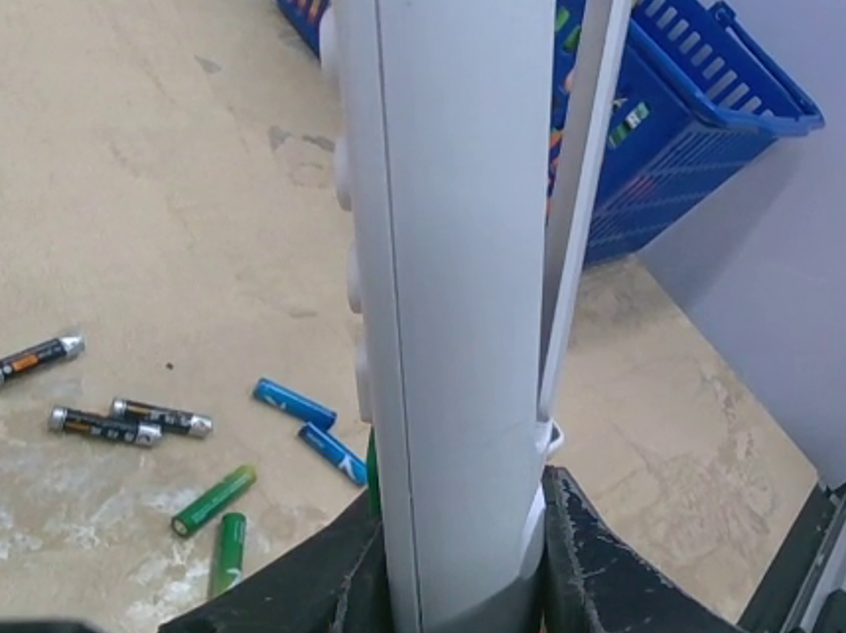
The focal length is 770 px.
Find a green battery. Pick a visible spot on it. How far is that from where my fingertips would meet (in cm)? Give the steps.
Where the fingertips would meet: pixel (480, 488), depth: about 14.8 cm
Green battery: pixel (231, 488), depth: about 34.1 cm
Ahead = object depth - fingertip depth = 34.1 - 14.8 = 19.3 cm
Right of the fingertips: about -12.2 cm
Down from the fingertips: about 3.2 cm
Total distance = sqrt(ahead^2 + right^2 + down^2) = sqrt(19.3^2 + (-12.2)^2 + 3.2^2) = 23.1 cm
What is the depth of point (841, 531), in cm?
67.2
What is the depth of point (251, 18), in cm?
60.3
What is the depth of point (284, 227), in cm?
47.8
